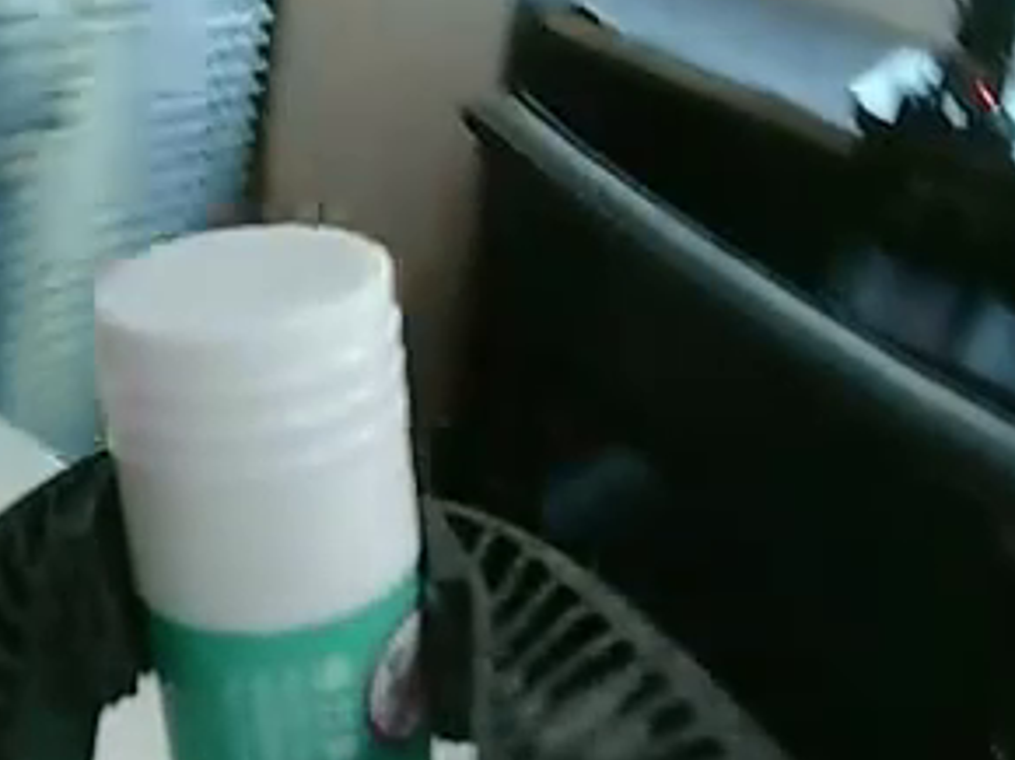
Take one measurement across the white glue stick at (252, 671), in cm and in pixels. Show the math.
Real size ≈ 2.0 cm
Edge pixels: (163, 680), (414, 656)
Size in pixels = √((414 − 163)² + (680 − 656)²) = 252 px
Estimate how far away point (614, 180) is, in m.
0.606
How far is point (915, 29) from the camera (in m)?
2.061
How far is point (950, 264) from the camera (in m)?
1.326
